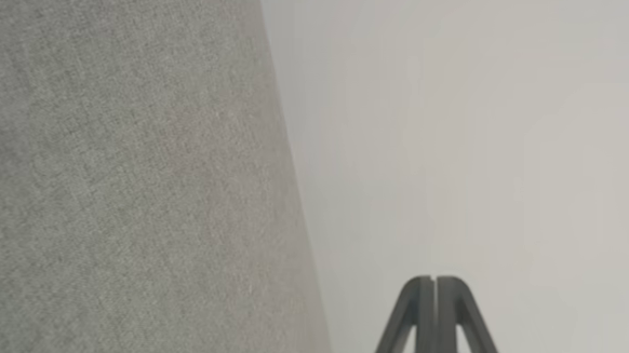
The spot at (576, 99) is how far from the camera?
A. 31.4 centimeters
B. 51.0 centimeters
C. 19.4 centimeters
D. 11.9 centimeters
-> B
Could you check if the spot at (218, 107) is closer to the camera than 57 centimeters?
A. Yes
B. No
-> A
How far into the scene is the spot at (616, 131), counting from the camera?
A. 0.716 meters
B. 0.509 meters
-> B
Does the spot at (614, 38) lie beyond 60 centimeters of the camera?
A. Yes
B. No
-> B
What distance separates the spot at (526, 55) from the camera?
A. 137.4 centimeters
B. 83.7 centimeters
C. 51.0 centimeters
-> C
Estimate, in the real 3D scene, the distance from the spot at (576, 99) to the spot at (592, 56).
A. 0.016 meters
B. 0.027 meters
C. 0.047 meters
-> C
